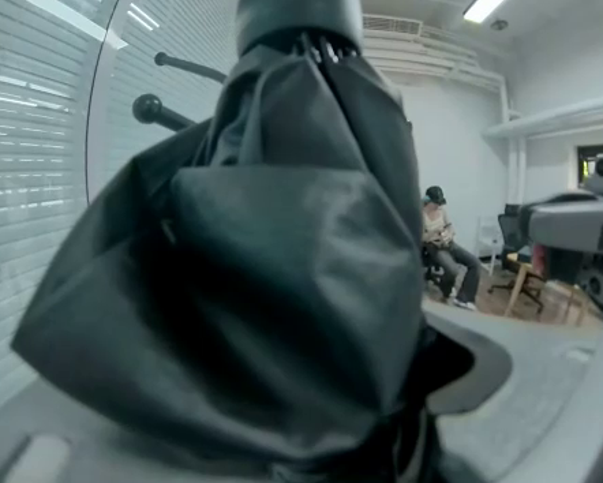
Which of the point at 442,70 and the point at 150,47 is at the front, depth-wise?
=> point at 150,47
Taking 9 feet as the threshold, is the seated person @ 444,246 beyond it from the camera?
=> no
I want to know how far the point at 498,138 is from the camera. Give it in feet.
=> 7.1
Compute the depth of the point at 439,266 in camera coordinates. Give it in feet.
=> 6.6
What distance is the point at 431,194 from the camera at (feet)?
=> 6.7
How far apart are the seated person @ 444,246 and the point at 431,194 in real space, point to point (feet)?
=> 2.0
